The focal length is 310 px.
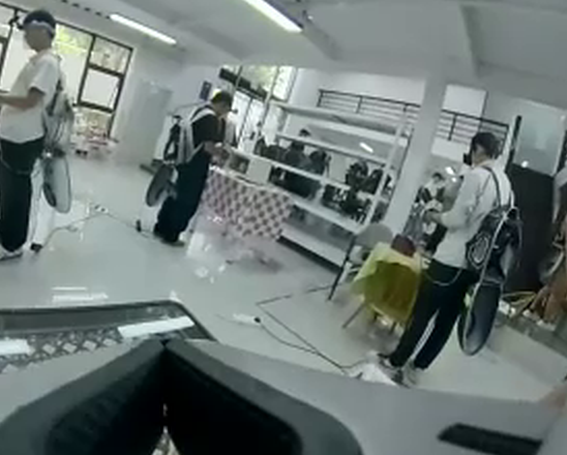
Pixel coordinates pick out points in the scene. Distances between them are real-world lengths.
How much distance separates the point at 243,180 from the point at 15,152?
1.99 m

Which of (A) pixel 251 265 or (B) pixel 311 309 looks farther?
(A) pixel 251 265

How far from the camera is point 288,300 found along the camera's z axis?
268.5 cm

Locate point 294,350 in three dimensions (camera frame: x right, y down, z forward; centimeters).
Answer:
(9.8, 77.4, 202.2)

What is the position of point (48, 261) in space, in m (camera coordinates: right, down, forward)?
(-1.454, 0.269, 1.605)

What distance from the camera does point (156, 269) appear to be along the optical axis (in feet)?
7.21

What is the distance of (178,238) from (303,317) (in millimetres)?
1343

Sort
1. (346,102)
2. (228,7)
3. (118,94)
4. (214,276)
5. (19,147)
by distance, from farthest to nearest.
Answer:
(346,102) > (118,94) > (228,7) > (214,276) > (19,147)

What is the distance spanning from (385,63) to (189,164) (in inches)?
121.52

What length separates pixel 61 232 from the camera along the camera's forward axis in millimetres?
1991

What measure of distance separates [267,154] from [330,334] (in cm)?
277.0

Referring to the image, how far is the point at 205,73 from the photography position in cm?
468.1

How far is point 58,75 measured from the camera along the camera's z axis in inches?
49.52

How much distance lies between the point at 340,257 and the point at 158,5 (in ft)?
13.76

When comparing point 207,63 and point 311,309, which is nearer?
point 311,309

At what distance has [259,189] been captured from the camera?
9.186 ft

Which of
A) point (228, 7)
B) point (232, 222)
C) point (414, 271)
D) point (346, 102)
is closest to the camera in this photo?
point (414, 271)

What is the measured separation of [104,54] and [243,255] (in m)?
3.92

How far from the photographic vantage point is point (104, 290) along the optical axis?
5.460 ft

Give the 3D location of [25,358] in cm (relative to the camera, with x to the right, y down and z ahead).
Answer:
(-39.3, 23.8, 37.8)

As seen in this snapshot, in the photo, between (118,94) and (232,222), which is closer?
(232,222)

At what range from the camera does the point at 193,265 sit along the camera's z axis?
2536mm

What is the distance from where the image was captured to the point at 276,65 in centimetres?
454.4
